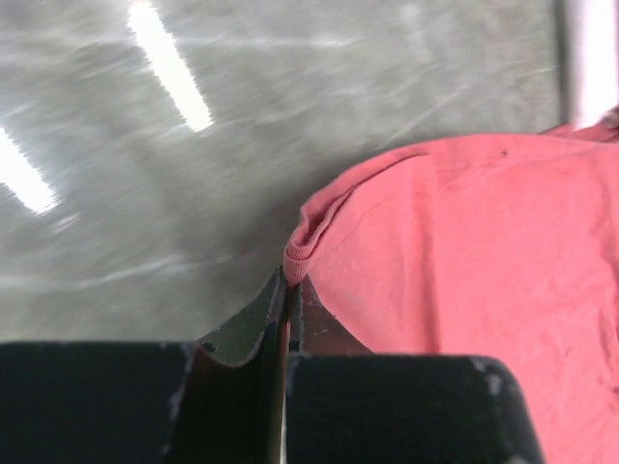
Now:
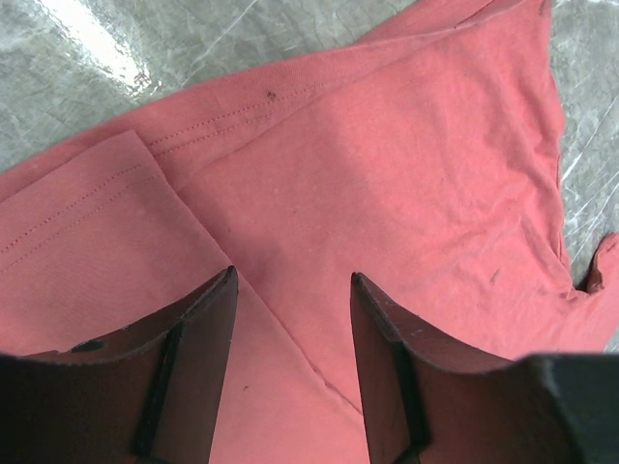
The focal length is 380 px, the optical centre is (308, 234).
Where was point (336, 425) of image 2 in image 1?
out of view
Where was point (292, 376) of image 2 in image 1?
hidden
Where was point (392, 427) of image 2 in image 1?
on the gripper
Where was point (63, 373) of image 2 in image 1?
on the gripper
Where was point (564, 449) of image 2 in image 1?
on the gripper
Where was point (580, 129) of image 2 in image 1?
out of view
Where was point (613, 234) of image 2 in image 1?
out of view
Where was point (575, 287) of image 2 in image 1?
out of view
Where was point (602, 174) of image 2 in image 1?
out of view
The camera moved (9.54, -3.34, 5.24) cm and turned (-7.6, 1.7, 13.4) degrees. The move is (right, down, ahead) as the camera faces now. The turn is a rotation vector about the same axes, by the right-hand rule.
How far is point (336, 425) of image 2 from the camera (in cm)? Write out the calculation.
Same point in image 1: out of view, so can't triangulate
Depth ≈ 28.7 cm
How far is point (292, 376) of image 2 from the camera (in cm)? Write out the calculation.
Same point in image 1: hidden, so can't triangulate
Depth ≈ 24.8 cm
